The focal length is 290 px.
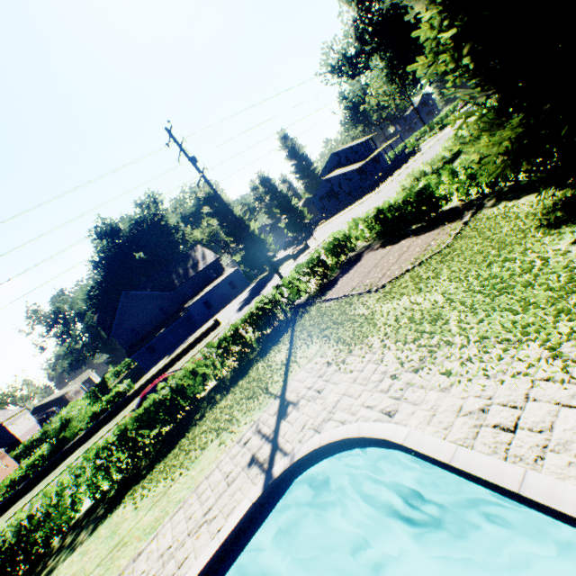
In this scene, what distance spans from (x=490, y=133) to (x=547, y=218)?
2.65 meters

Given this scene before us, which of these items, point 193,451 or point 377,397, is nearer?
point 377,397

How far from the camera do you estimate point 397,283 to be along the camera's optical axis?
1020cm

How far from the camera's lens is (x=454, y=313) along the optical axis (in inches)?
268

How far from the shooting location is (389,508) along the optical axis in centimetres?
630

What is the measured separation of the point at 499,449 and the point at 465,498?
1.36 metres

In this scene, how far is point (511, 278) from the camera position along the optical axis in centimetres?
639

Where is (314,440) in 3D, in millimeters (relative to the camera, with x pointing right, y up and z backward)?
(571, -3280, -6191)

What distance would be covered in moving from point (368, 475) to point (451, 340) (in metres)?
3.34

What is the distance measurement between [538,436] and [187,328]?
48.1 meters

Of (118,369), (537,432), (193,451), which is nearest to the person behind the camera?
(537,432)

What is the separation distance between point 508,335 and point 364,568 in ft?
19.7

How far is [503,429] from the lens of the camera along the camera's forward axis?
3977mm

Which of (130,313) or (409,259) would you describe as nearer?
(409,259)

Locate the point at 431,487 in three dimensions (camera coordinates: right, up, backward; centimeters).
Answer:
(260, -361, -522)

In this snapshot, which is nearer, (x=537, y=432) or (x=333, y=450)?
(x=537, y=432)

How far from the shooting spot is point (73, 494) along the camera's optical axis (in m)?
10.5

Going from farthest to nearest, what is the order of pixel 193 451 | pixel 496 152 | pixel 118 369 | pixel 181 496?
pixel 118 369 > pixel 193 451 > pixel 181 496 > pixel 496 152

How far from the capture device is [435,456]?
4.23 m

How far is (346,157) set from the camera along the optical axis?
198 ft

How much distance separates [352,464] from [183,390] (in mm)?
8807

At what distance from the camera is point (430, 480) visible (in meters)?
5.05

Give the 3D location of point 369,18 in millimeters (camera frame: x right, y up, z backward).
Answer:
(6023, 19933, -21297)
